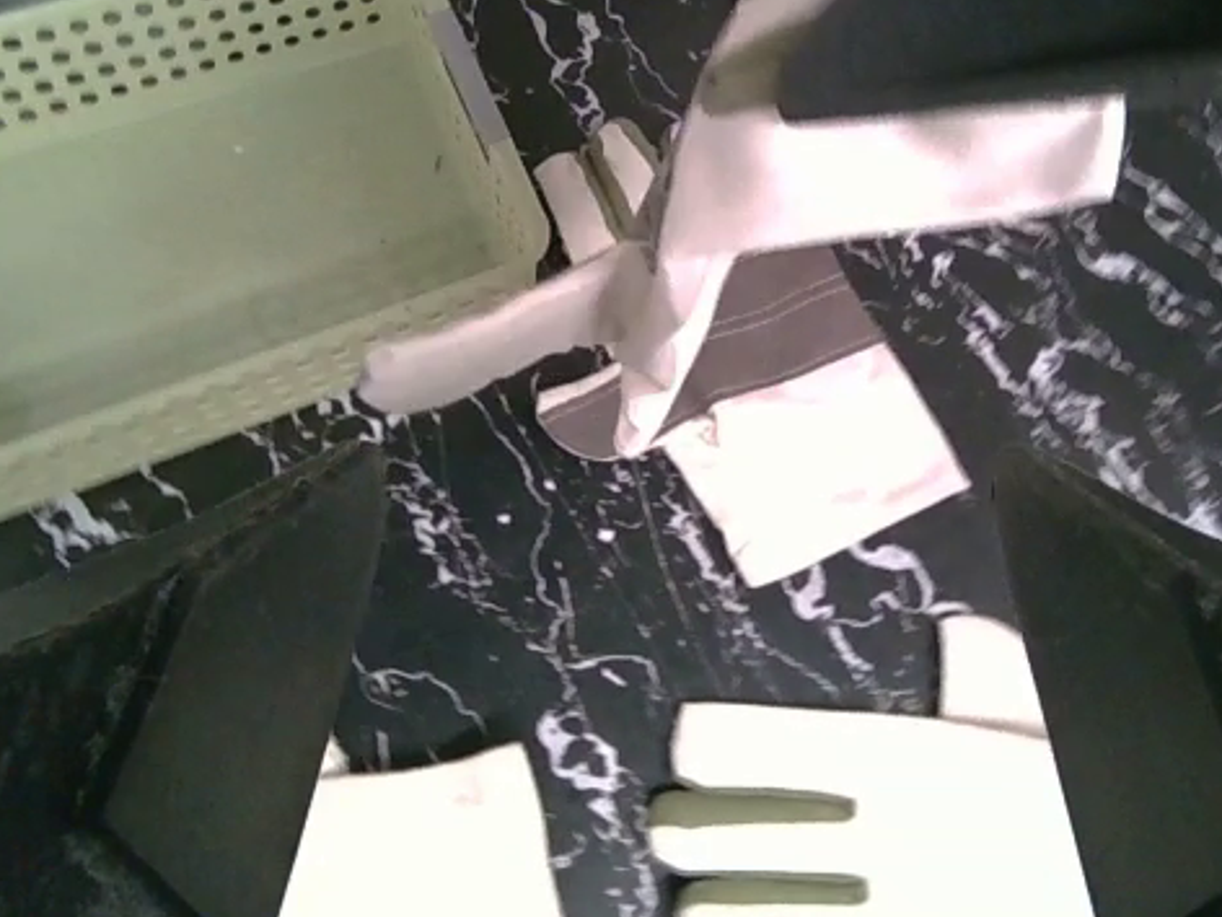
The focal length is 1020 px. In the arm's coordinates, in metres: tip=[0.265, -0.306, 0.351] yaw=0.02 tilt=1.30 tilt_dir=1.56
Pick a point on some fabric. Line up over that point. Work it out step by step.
Fabric: at (420, 861)
Where the gripper would land: (593, 695)
Error right in the picture ≈ -0.067 m
Error up in the picture ≈ -0.068 m
Picture right, in the arm's axes = (cos(yaw), sin(yaw)) = (cos(0.02), sin(0.02)) = (1.000, 0.020)
Picture up, in the arm's axes = (-sin(yaw), cos(yaw)) = (-0.020, 1.000)
Move = error right × picture right + error up × picture up = -0.067 × (1.000, 0.020) + (-0.068) × (-0.020, 1.000) = (-0.066, -0.069) m
Target = tip + move = (0.265, -0.306) + (-0.066, -0.069) = (0.199, -0.375) m
Distance to move = √((-0.066)² + (-0.069)²) = 0.095 m
Already lined up (within 0.02 m)? 0.095 ≥ 0.02, so no
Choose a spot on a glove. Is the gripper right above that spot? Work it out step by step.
Glove: at (829, 830)
Where the gripper would land: (593, 695)
Error right in the picture ≈ 0.104 m
Error up in the picture ≈ -0.055 m
Picture right, in the arm's axes = (cos(yaw), sin(yaw)) = (cos(0.02), sin(0.02)) = (1.000, 0.020)
Picture up, in the arm's axes = (-sin(yaw), cos(yaw)) = (-0.020, 1.000)
Move = error right × picture right + error up × picture up = 0.104 × (1.000, 0.020) + (-0.055) × (-0.020, 1.000) = (0.105, -0.053) m
Target = tip + move = (0.265, -0.306) + (0.105, -0.053) = (0.370, -0.359) m
Distance to move = √(0.105² + (-0.053)²) = 0.118 m
Lined up (within 0.02 m)? 0.118 ≥ 0.02, so no
